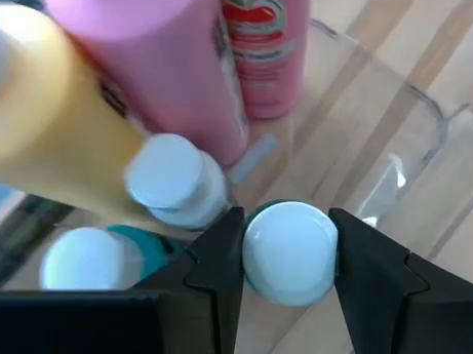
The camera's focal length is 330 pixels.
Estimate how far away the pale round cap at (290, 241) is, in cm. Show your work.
Real size ≈ 2.7 cm
Endpoints: (284, 304), (294, 201)
Size in pixels = √((294 - 284)² + (304 - 201)²) = 103 px
Distance from the camera = focal length · real size / size in pixels = 330 · 2.7 / 103 = 8.7 cm
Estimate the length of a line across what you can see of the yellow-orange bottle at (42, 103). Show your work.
Real size ≈ 4.7 cm
Endpoints: (17, 187), (64, 33)
Size in pixels = √((64 - 17)² + (187 - 33)²) = 161 px
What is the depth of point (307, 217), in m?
0.091
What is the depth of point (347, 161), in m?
0.221
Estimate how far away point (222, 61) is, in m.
0.132
